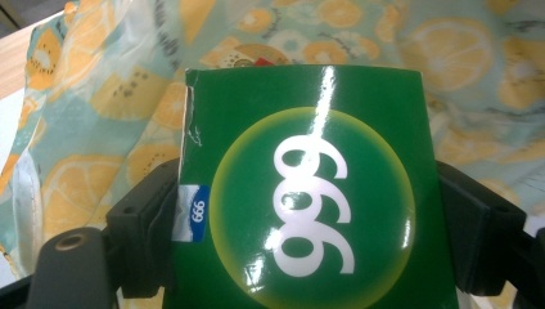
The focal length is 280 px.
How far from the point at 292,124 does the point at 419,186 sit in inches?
1.43

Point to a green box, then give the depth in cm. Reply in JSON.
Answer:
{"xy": [302, 187], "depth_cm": 6.9}

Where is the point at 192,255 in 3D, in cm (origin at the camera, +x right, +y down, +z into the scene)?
(-2.0, 2.5, 6.9)

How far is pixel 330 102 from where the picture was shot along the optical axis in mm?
75

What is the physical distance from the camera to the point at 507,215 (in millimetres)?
61

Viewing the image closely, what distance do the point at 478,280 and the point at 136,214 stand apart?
8.0 cm

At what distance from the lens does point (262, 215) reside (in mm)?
68

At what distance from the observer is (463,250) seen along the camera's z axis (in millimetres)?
66

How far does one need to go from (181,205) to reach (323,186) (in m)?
0.037

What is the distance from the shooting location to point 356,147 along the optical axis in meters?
0.072

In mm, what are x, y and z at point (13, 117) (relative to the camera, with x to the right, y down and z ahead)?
(-221, -32, 236)

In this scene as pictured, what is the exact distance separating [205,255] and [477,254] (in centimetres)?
6.4

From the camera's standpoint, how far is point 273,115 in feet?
0.249

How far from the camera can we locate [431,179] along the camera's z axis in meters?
0.072

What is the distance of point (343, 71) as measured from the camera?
0.077 m
